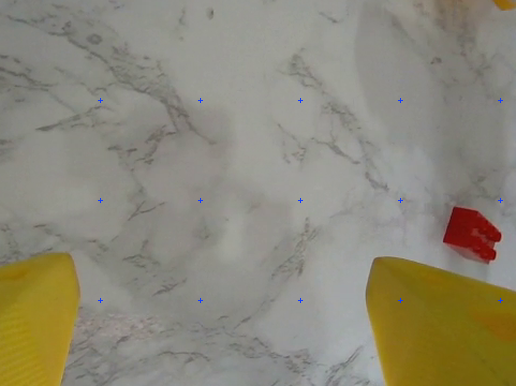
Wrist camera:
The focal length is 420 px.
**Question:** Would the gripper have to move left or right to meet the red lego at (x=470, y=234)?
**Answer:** right

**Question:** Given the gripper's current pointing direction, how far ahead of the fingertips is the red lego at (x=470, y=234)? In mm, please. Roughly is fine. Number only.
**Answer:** 188

